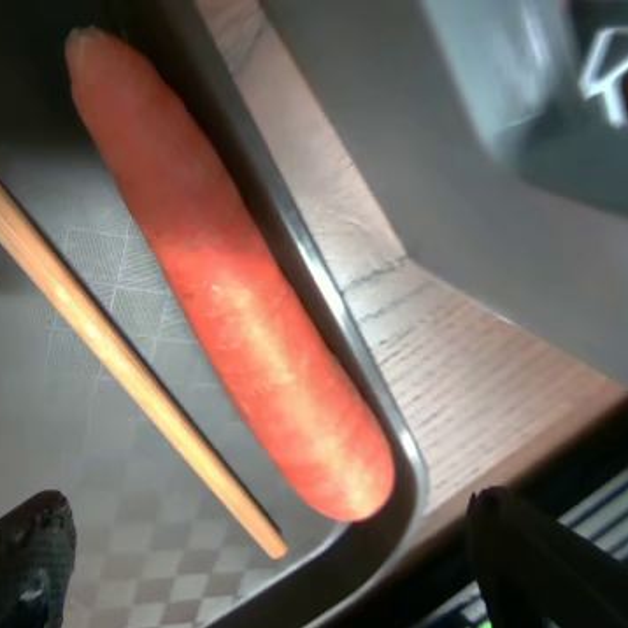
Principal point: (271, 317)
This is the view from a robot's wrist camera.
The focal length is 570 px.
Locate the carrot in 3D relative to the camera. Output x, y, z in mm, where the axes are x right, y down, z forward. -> [5, 18, 134]
